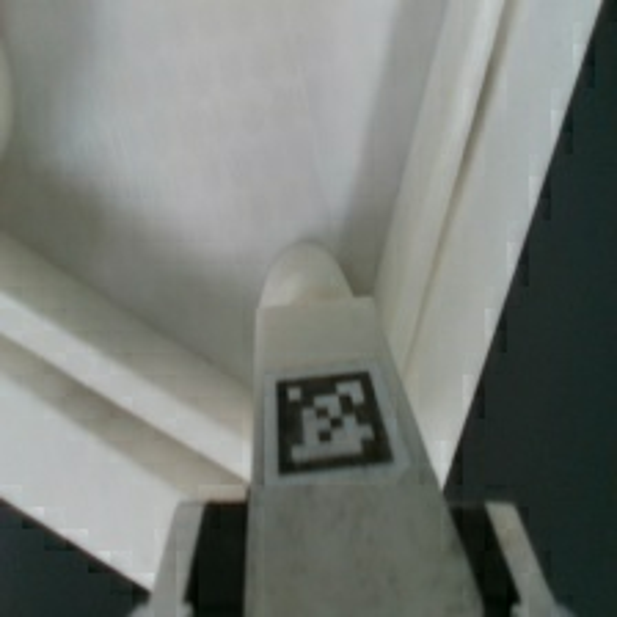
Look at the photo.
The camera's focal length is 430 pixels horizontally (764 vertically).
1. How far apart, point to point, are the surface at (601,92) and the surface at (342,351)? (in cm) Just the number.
12.3
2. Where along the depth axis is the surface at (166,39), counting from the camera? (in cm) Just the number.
13.6
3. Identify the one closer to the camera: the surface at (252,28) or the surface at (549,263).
surface at (252,28)
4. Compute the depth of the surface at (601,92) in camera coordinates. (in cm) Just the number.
15.3
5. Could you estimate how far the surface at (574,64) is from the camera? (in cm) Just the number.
12.2
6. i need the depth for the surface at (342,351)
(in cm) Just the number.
9.0
